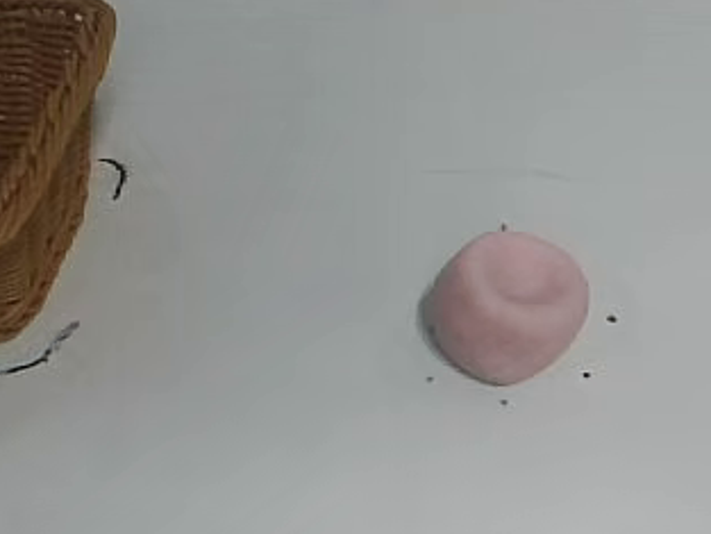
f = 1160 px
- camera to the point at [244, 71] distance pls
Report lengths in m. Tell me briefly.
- Relative to the camera, the point at [244, 71] sits at a depth of 0.674 metres.
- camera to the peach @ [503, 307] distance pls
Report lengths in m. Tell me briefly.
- Relative to the camera, the peach @ [503, 307] sits at a depth of 0.465 metres.
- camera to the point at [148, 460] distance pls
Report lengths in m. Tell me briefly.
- Relative to the camera, the point at [148, 460] sits at a depth of 0.471 metres.
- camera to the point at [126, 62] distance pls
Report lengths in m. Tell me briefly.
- Relative to the camera, the point at [126, 62] sits at a depth of 0.693 metres.
